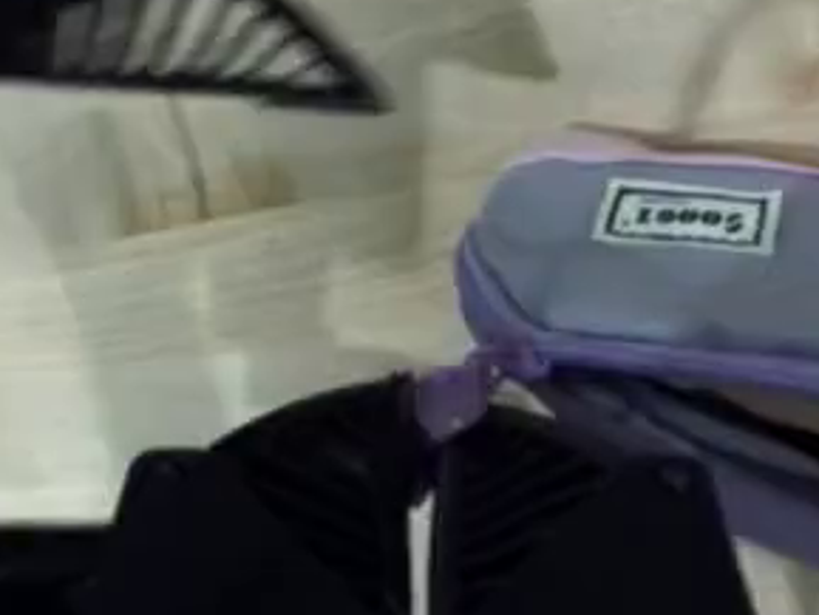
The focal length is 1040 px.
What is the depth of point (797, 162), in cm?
27.6
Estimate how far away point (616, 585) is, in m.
0.127
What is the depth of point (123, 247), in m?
0.376
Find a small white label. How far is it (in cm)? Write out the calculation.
Pixel: (653, 213)
Edge pixels: (598, 209), (779, 223)
Apparent size = √((779 - 598)² + (223 - 209)²) = 182 px
Physical size ≈ 4.0 cm
Distance from the camera = focal length · physical size / apparent size = 1040 · 4.0 / 182 = 22.9 cm
